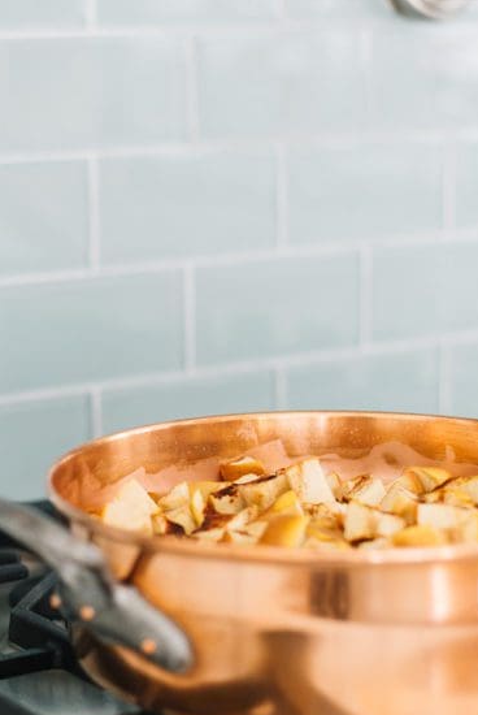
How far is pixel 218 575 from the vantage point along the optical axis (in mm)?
754

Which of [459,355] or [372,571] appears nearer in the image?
[372,571]

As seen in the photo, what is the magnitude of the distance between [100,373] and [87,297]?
0.22ft

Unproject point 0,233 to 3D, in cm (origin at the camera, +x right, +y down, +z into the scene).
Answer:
(-19, -10, 129)

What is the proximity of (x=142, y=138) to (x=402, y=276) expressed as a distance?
30cm

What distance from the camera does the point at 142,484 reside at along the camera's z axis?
1008mm

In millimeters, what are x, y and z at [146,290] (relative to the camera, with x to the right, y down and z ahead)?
(-78, -56, 1373)

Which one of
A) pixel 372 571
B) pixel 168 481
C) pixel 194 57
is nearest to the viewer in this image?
pixel 372 571

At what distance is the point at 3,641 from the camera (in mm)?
1084

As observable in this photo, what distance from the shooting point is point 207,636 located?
2.51 ft

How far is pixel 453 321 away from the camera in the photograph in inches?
61.0

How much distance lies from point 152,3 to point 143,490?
0.53 metres

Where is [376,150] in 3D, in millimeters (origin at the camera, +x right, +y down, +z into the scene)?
(123, -186, 1474)

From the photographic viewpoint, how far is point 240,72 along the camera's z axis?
54.7 inches

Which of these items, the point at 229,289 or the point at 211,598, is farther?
the point at 229,289

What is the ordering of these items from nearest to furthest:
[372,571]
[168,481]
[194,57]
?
[372,571], [168,481], [194,57]

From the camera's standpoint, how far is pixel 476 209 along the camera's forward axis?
154 centimetres

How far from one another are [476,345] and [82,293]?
42cm

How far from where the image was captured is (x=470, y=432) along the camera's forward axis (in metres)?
1.03

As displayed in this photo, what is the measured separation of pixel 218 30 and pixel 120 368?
29cm

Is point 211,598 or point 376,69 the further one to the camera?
point 376,69

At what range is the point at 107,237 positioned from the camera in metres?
1.35

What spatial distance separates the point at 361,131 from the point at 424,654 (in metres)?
0.78
